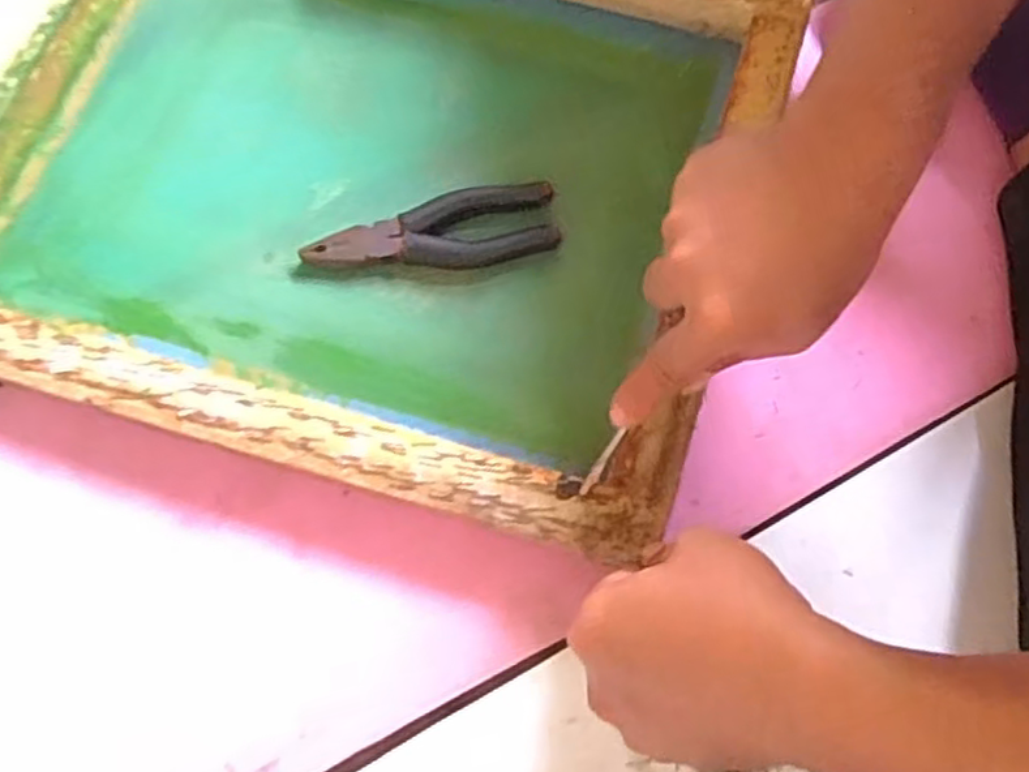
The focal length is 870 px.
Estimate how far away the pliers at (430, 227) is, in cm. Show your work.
Opposite edges: (298, 256), (554, 220)
True size across the view ≈ 15.3 cm
Size in pixels = √((554 - 298)² + (256 - 220)²) = 259 px
Distance from the camera = focal length · true size / size in pixels = 870 · 15.3 / 259 = 51.4 cm
